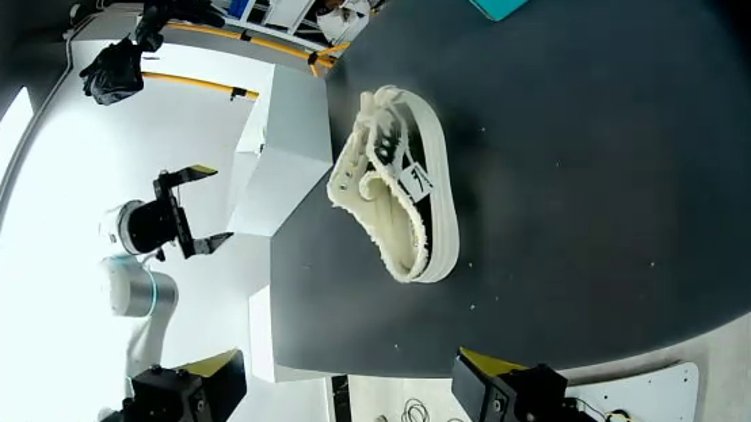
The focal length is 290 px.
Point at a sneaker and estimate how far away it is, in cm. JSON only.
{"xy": [397, 192], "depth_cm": 25.5}
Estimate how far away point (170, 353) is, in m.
1.26
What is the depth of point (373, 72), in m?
0.45
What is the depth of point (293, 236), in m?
0.68
